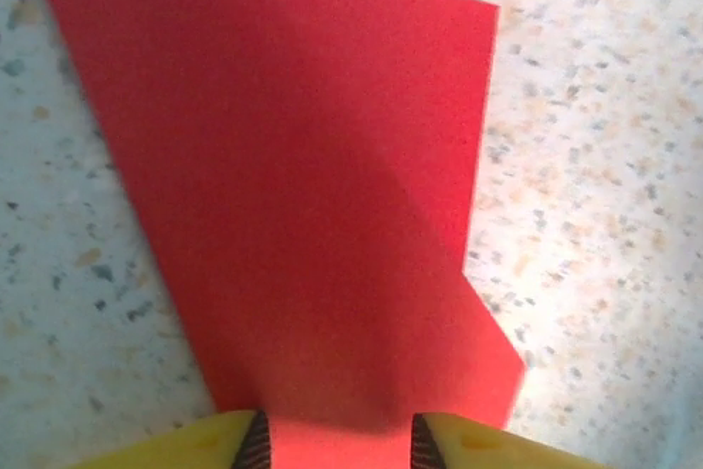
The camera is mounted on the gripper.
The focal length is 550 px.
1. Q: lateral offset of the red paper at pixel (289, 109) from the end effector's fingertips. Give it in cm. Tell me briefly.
From here, 0.8 centimetres left.
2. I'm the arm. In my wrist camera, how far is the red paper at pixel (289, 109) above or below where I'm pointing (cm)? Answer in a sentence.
Move 5.1 centimetres up.
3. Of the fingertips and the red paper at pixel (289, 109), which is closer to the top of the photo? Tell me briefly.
The red paper at pixel (289, 109) is nearer the top of the photo than the fingertips.
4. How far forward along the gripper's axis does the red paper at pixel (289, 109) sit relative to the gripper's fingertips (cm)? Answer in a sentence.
That'd be 1.7 centimetres.
